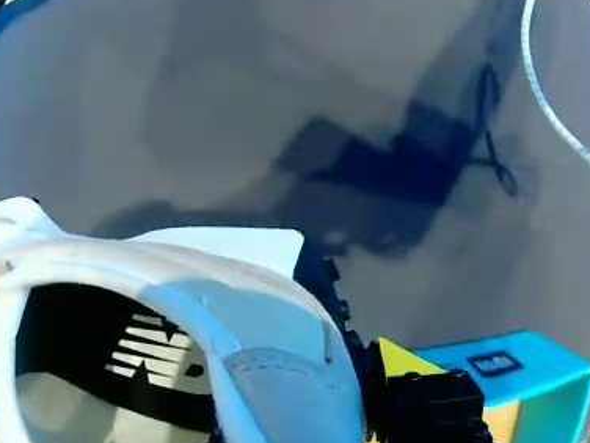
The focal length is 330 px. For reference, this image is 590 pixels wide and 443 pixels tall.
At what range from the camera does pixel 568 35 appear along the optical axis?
0.342 m

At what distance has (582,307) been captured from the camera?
1.184 feet

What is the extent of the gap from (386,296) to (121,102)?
41.6 centimetres

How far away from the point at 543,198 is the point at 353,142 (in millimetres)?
275

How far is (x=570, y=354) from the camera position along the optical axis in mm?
268

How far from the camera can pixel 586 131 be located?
13.72 inches

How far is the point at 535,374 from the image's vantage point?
0.839 ft

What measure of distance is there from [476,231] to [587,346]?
0.328 metres

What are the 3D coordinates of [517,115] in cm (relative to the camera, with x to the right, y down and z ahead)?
(29.1, -14.3, 35.4)

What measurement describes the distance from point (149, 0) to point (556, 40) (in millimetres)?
625

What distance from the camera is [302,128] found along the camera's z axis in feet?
1.206

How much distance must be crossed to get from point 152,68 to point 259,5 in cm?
15.8

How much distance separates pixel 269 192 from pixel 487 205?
267 millimetres

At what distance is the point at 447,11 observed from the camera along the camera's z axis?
35.0cm

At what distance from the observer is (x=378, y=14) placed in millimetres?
355

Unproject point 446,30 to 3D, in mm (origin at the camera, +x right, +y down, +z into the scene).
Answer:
(190, -254, 352)

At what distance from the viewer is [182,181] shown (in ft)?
1.235

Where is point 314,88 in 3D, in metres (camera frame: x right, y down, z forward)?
(0.019, -0.154, 0.365)
